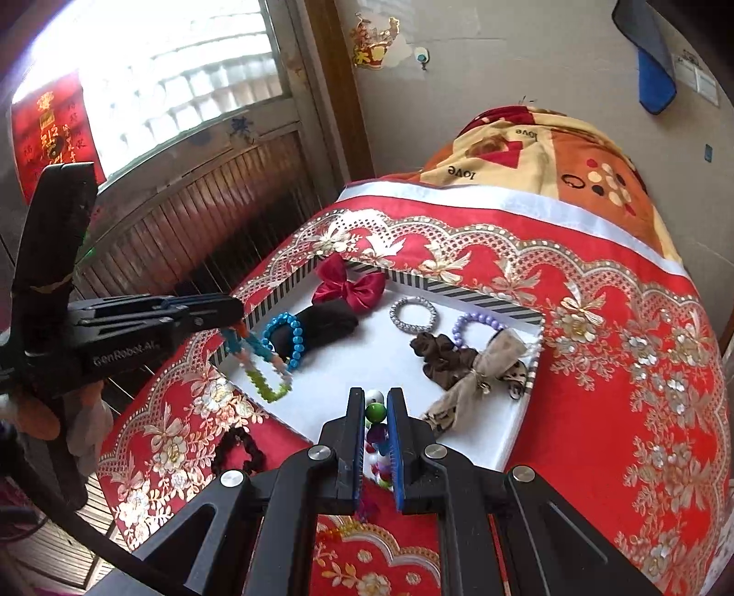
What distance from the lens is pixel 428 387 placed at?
27.6 cm

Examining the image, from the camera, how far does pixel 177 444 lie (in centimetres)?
27.3

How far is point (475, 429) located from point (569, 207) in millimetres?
372

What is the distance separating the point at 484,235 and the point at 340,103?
1.982 feet

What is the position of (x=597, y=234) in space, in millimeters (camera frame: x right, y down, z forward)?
(354, -141, 316)

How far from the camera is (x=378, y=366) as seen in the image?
30.4cm

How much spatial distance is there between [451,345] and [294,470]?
0.239 m

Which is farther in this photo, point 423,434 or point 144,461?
point 144,461

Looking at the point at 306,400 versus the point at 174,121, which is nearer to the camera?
the point at 306,400

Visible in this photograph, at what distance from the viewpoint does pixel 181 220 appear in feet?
1.435

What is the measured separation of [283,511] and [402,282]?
330 mm

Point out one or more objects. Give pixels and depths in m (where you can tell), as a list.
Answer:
- black scrunchie (239,447): 0.262 m
- multicoloured bead bracelet (375,413)

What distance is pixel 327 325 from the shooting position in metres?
0.328

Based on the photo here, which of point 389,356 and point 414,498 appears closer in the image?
point 414,498

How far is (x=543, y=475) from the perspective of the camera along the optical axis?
191 mm

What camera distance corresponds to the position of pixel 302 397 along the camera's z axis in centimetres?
29.3

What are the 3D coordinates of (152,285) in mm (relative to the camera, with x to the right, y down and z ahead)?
(-415, -77, 423)

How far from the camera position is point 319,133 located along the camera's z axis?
25.54 inches
